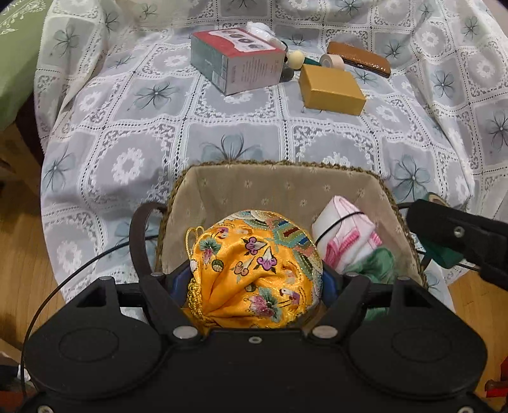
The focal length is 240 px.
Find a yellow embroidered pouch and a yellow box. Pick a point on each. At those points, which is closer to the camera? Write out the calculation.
Yellow embroidered pouch: at (256, 267), depth ≈ 10.4 cm
Yellow box: at (327, 88), depth ≈ 29.1 cm
Compare the depths: 10.4 < 29.1
Answer: yellow embroidered pouch
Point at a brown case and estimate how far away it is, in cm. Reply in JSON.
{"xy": [358, 57], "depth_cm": 41.7}
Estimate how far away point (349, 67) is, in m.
0.415
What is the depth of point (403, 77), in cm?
40.8
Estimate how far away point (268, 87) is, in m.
0.334
